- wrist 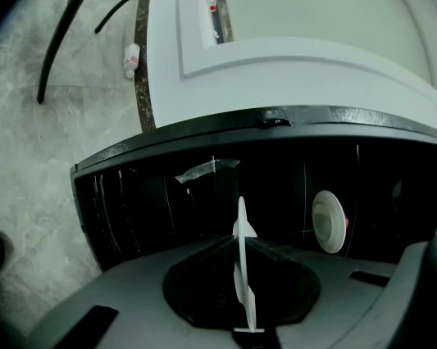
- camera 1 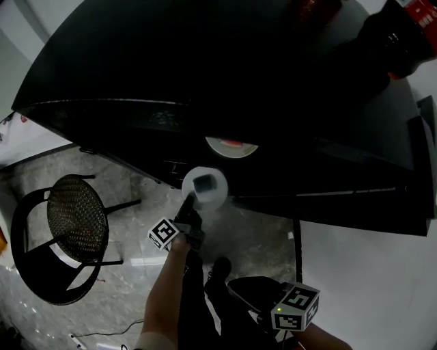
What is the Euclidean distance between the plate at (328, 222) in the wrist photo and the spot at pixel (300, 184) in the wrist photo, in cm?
14.8 centimetres
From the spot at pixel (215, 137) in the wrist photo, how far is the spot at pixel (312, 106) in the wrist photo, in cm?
10.3 centimetres
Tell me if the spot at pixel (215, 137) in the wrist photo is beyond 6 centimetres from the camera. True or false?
true
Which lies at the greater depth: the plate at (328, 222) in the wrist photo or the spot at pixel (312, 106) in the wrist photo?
the plate at (328, 222) in the wrist photo
